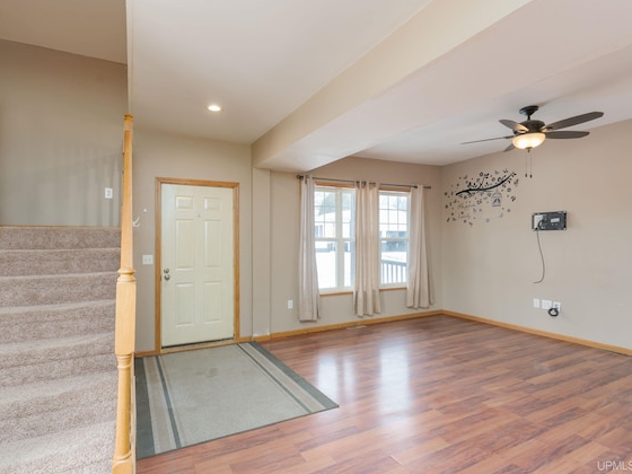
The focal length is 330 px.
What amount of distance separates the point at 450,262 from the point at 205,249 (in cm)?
423

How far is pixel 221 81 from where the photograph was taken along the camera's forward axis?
265 centimetres

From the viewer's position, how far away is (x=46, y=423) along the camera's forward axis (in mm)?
1716

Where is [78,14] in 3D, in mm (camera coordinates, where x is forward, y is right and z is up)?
(2960, -2201, 2061)

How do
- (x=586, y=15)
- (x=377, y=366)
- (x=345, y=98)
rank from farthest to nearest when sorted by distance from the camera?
(x=377, y=366) > (x=345, y=98) > (x=586, y=15)

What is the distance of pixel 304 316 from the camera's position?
4707 millimetres

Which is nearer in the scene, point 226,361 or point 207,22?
point 207,22

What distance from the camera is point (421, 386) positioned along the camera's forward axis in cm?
309

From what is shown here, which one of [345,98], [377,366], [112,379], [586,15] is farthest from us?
[377,366]

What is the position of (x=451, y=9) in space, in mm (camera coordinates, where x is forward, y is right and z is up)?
(1688, 676, 1137)

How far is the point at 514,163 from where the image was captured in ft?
16.5

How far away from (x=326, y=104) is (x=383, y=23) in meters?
0.86

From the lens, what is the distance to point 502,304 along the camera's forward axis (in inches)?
205

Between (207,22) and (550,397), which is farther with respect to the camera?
(550,397)

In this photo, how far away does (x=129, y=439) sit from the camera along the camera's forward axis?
1.49 meters

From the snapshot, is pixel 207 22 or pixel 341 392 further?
pixel 341 392

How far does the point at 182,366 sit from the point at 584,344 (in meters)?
4.84

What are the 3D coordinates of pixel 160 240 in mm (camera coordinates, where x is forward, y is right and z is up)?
(3911, -1880, -49)

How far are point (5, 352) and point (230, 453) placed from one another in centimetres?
146

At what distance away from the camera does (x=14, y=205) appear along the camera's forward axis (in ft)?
11.1

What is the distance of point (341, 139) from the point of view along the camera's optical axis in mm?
3204

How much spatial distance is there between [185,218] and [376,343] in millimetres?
2923

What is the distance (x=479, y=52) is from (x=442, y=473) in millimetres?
2333
